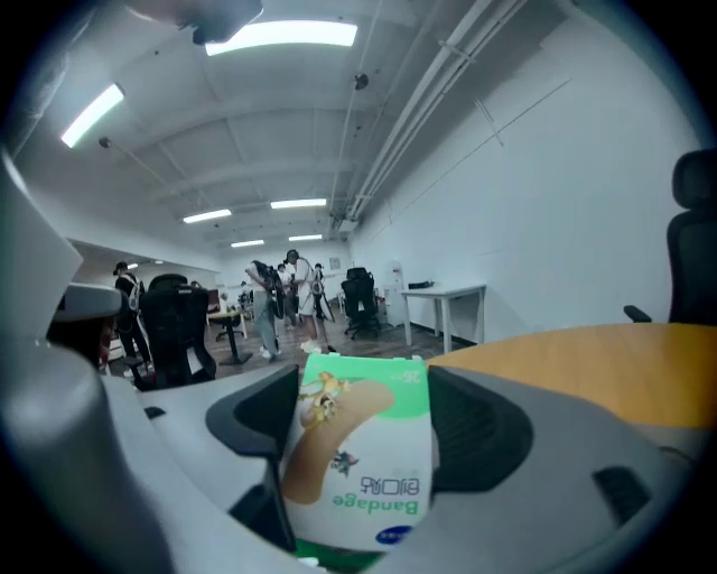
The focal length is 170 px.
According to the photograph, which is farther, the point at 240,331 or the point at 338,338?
the point at 240,331

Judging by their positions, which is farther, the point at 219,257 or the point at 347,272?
the point at 219,257

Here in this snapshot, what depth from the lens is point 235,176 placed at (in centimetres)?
253.9

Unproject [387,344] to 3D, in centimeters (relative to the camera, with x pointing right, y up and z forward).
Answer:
(35.2, -81.6, 216.8)

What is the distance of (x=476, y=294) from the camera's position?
1.527 metres

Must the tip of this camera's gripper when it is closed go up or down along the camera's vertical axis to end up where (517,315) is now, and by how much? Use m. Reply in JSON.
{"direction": "down", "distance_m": 0.221}

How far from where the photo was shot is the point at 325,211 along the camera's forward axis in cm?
477.3

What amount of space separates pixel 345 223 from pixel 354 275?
8.628ft

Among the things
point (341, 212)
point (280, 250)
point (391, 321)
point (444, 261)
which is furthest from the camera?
point (280, 250)

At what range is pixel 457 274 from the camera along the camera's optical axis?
1781 millimetres

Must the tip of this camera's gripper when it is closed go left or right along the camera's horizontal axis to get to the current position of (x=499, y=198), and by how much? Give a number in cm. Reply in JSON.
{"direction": "right", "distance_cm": 122.6}

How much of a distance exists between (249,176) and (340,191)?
213.1cm

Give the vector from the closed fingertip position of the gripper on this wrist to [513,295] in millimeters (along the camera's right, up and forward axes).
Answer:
(1318, -48, 1051)

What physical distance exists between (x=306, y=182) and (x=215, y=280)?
4681 millimetres

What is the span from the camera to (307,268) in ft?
7.319

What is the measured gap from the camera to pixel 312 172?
10.224 feet

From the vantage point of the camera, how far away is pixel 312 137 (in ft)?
7.521

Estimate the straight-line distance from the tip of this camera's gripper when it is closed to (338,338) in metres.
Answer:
2.717

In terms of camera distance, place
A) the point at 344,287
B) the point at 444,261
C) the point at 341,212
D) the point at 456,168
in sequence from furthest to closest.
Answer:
1. the point at 341,212
2. the point at 344,287
3. the point at 444,261
4. the point at 456,168

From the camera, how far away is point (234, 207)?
3.343 m

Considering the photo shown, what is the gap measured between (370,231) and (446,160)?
273.3 cm

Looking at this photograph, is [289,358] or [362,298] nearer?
[289,358]

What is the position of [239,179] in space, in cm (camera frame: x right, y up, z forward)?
(-260.3, 222.3, 282.7)

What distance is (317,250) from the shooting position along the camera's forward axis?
5.522 m

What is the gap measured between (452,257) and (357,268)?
4.266ft

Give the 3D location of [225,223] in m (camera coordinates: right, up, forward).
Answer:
(-4.051, 1.802, 4.133)

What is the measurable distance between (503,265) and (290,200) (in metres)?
3.481
